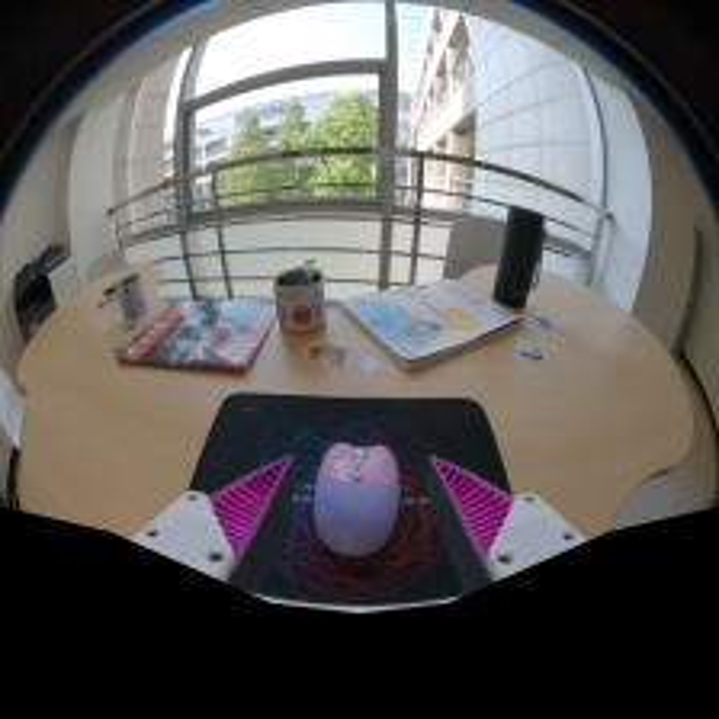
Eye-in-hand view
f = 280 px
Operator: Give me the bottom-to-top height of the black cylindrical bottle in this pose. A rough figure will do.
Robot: approximately 0.20 m
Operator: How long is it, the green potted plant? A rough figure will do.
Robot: approximately 0.10 m
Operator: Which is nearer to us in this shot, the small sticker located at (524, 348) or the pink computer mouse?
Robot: the pink computer mouse
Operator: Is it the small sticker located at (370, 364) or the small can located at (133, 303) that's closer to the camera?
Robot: the small sticker
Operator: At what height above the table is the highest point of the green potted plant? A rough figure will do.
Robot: approximately 0.09 m
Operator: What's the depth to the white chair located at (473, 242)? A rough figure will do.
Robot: approximately 1.10 m
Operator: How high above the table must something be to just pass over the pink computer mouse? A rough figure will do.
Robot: approximately 0.04 m
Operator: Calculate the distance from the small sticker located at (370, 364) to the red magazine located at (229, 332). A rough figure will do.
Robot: approximately 0.23 m
